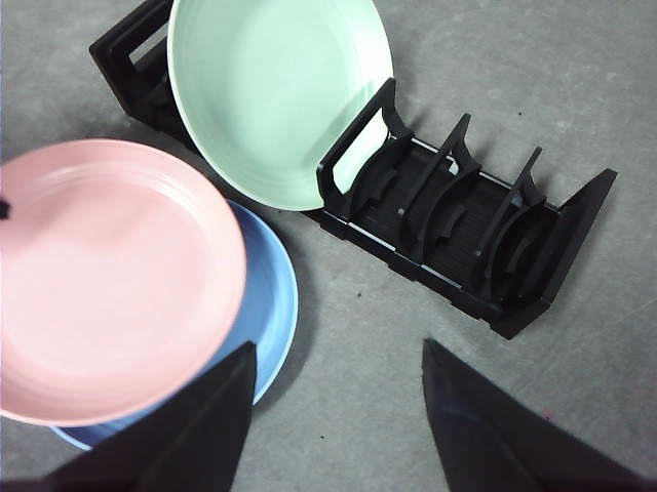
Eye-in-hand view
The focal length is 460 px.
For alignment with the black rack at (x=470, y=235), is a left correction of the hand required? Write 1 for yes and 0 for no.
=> 0
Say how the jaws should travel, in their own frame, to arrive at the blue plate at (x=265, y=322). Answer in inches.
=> 2.1 in left, then 4.3 in down, then 7.9 in forward
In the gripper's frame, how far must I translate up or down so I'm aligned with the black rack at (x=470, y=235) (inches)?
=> 2.3 in down
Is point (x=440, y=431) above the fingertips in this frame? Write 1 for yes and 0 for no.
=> 0
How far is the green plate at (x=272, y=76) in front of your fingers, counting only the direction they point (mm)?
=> 280 mm
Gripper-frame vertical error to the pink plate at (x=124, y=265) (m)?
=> 0.058 m down
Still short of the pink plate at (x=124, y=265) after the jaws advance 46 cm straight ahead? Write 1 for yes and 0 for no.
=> 0
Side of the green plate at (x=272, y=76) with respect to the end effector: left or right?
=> left
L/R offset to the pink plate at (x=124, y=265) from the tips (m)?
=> 0.148 m left
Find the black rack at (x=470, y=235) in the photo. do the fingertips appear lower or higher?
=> lower
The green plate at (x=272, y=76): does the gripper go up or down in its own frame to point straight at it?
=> up
